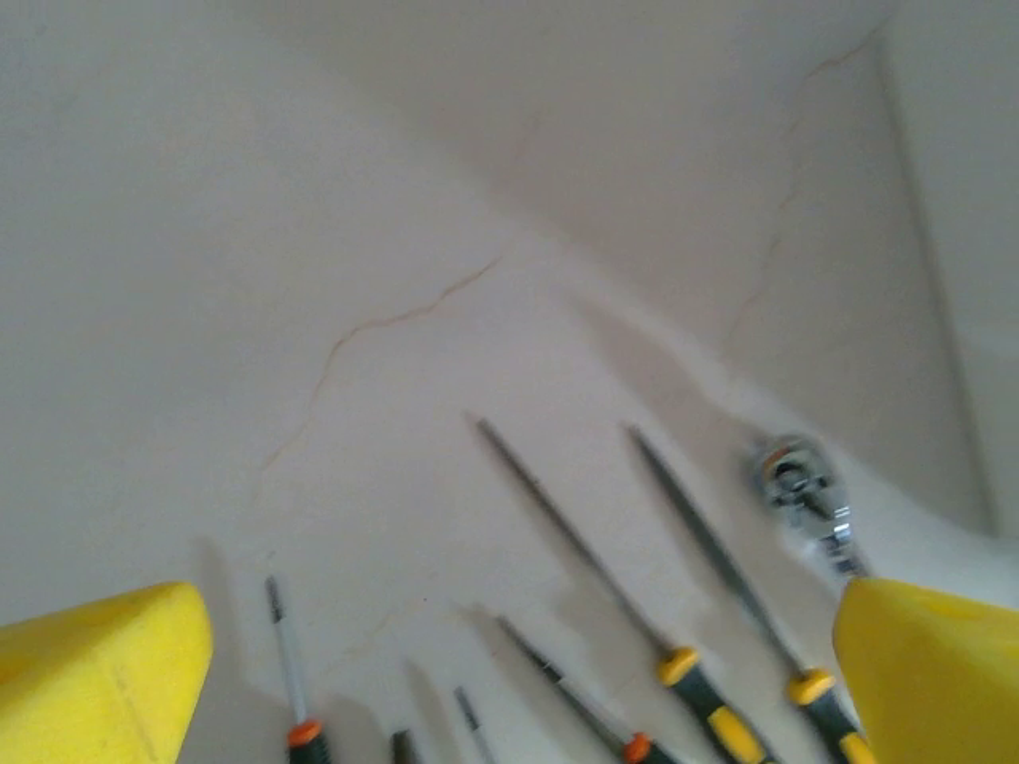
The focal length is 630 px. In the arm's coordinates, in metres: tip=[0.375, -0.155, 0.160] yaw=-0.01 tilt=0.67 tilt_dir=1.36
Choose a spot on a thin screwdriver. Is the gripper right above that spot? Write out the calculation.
Thin screwdriver: at (680, 672)
Spot straight below the gripper: (459, 554)
Gap right in the picture ~ 0.078 m
Gap up in the picture ~ -0.042 m
Picture right, in the arm's axes = (cos(yaw), sin(yaw)) = (cos(-0.01), sin(-0.01)) = (1.000, -0.010)
Picture up, in the arm's axes = (-sin(yaw), cos(yaw)) = (0.010, 1.000)
Move = gap right * picture right + gap up * picture up = 0.078 * (1.000, -0.010) + (-0.042) * (0.010, 1.000) = (0.078, -0.043) m
Goal = tip + move = (0.375, -0.155) + (0.078, -0.043) = (0.453, -0.198) m
Distance to move = sqrt(0.078**2 + (-0.043)**2) = 0.089 m
Lined up (within 0.02 m)? 0.089 >= 0.02, so no
